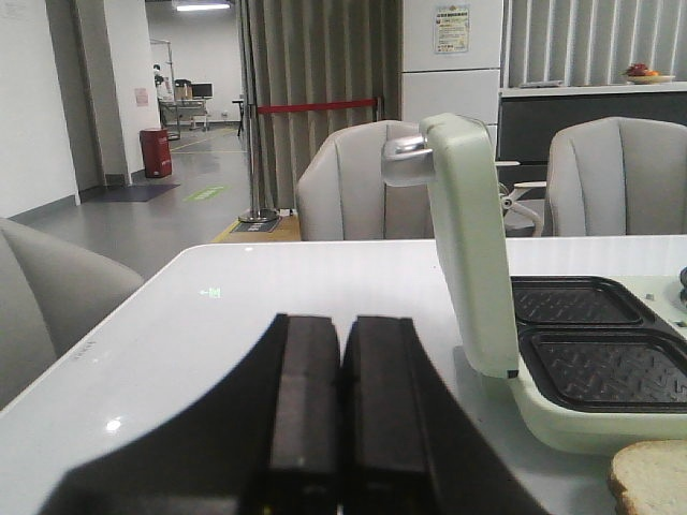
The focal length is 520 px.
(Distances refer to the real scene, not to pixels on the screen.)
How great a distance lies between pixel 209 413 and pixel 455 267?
0.897 ft

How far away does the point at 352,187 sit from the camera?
1.464m

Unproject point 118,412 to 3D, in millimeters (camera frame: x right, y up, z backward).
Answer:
(-202, -160, -474)

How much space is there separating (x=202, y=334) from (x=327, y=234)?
0.846 metres

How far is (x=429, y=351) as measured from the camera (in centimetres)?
55.7

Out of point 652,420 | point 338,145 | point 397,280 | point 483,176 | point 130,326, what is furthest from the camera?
point 338,145

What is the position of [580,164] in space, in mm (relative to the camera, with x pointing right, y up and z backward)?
(582, 171, -1309)

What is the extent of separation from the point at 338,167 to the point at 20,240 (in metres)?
0.882

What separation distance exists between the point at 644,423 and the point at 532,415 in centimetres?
6.9

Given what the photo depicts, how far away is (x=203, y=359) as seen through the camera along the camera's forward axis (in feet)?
1.831

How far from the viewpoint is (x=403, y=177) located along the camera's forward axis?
370mm

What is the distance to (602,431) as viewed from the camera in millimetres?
351

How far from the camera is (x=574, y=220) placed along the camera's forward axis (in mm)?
1282

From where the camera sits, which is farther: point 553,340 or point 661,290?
point 661,290

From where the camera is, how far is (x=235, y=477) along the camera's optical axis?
0.066 meters

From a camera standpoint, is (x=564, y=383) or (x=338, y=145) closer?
(x=564, y=383)

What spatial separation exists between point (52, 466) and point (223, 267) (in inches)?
17.65

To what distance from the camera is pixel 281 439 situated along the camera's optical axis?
7.8 centimetres

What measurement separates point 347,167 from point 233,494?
4.628 ft

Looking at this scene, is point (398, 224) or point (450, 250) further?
point (398, 224)

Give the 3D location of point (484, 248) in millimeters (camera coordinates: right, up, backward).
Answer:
(85, -9, -321)

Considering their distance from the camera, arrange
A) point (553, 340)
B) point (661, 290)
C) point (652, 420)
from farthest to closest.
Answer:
point (661, 290) > point (553, 340) > point (652, 420)

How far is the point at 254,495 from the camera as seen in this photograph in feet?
0.220
